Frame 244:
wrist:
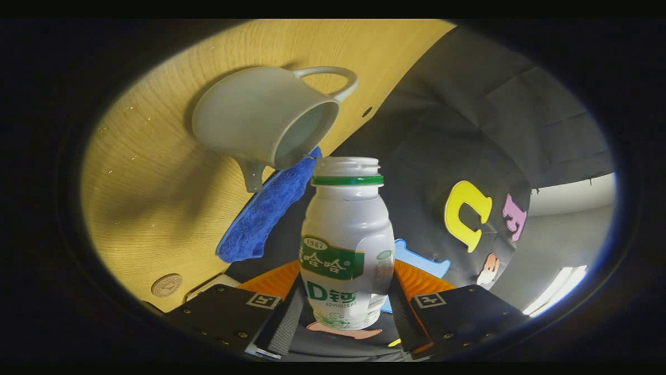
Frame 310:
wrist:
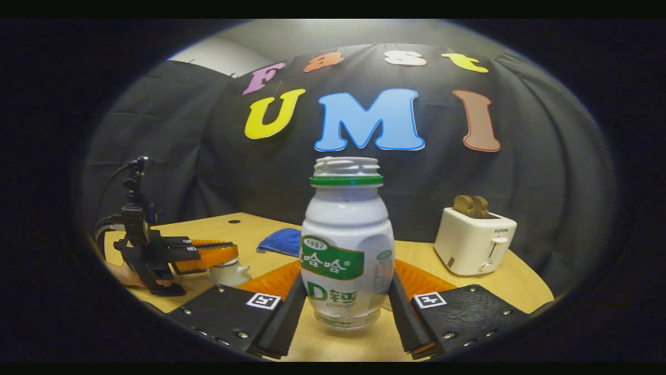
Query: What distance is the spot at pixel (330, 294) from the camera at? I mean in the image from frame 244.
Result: 0.091 m
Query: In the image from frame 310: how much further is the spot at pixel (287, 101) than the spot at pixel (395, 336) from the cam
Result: 0.578 m
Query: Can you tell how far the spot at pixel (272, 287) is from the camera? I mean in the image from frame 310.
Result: 0.088 m
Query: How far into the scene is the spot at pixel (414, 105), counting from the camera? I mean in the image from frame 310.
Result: 0.537 m
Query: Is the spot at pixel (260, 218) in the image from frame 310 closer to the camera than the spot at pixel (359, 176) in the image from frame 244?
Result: no
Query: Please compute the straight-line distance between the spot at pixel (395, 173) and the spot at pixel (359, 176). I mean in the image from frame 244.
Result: 0.614 m
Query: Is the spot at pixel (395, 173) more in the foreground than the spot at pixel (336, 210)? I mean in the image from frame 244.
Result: no
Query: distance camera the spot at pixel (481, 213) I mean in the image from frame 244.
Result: 0.618 m
